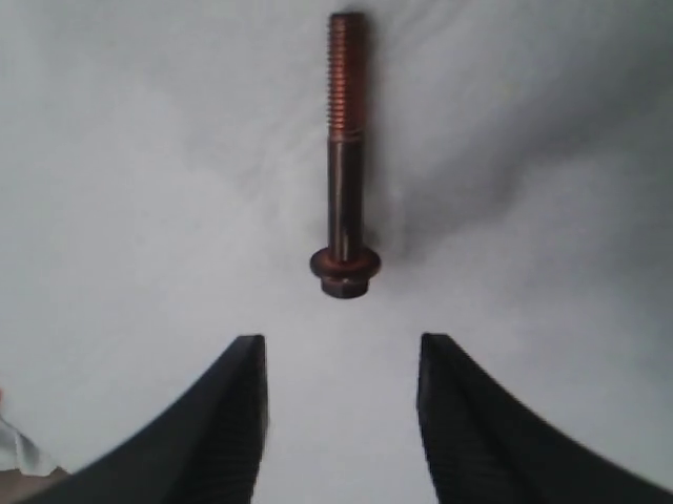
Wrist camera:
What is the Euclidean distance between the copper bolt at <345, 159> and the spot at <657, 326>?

103 millimetres

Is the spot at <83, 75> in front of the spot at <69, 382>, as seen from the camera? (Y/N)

Y

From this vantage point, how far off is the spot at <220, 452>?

78 millimetres

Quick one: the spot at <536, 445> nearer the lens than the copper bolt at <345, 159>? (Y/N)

Y

